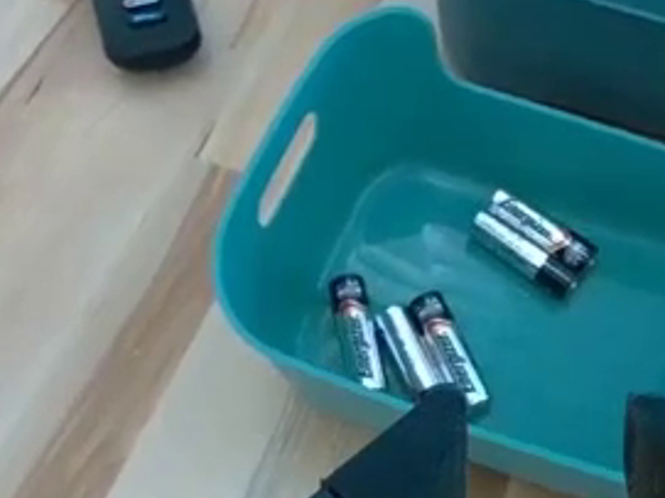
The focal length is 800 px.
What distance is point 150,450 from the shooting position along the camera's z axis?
295mm

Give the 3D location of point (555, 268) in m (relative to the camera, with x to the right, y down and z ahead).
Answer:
(0.089, 0.008, 0.308)

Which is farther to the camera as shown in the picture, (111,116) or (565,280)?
(111,116)

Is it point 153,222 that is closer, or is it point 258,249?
point 258,249

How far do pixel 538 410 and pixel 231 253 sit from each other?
127 mm

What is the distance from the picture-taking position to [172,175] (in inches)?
13.95

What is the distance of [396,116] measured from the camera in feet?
1.07

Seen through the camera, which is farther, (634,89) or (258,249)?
(634,89)

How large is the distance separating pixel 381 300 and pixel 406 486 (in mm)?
243

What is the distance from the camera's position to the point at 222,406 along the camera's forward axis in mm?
301

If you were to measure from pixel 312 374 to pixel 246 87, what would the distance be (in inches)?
7.50

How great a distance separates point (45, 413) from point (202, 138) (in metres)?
0.13

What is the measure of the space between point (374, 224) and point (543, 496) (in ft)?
0.43

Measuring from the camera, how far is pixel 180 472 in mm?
290

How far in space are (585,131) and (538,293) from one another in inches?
2.63

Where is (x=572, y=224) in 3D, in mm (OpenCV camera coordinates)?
(102, -11, 328)

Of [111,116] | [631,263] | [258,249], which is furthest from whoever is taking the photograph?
[111,116]

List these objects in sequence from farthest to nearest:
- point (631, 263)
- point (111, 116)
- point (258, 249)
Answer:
1. point (111, 116)
2. point (631, 263)
3. point (258, 249)

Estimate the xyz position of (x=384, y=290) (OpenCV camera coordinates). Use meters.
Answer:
(0.022, 0.017, 0.319)

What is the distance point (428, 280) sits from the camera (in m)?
0.32

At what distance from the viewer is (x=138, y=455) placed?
0.29 metres

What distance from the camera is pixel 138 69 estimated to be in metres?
0.38

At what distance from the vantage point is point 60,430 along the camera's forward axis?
0.986ft
